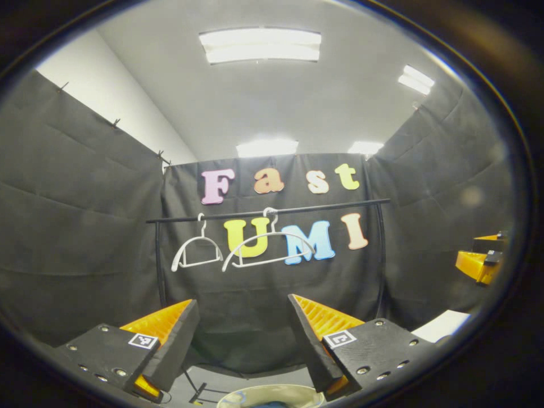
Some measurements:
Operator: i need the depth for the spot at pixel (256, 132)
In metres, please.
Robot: 2.791 metres
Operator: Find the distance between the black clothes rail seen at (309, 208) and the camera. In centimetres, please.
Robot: 62.6 centimetres
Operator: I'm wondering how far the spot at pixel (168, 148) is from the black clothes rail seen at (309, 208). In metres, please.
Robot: 2.203 metres
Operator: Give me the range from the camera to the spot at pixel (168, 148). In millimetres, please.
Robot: 2007 millimetres
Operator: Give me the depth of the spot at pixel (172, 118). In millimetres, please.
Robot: 2183 millimetres
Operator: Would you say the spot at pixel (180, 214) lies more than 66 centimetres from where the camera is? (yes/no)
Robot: yes
